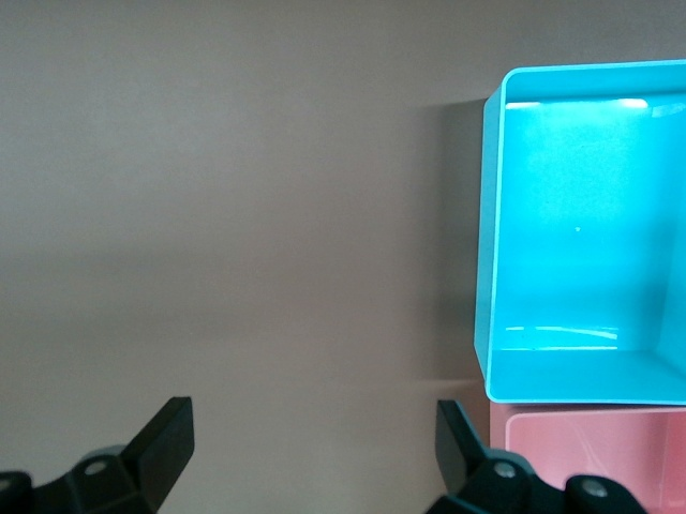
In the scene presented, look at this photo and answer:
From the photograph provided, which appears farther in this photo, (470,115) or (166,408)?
(470,115)

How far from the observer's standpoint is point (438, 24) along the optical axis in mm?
428

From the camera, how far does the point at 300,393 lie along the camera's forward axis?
54.4 cm

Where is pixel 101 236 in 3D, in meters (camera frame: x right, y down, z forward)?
(-0.301, -0.028, 0.508)

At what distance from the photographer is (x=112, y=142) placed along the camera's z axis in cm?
48.0

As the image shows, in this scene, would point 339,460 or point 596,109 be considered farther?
point 339,460

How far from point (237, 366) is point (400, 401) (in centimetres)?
21.7

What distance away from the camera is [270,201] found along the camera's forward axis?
48.5cm

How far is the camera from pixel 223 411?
558 mm

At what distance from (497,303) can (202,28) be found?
458 millimetres

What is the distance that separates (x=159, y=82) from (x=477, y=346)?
0.470 m

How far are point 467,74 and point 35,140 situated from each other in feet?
1.644

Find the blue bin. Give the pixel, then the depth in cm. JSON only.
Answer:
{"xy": [489, 268], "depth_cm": 41.6}

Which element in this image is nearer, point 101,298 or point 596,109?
point 596,109

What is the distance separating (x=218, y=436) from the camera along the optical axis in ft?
1.863

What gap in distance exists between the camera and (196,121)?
1.535 ft

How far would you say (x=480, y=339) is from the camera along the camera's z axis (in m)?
0.463

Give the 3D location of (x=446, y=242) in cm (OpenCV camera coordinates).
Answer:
(11.7, -1.9, 48.4)
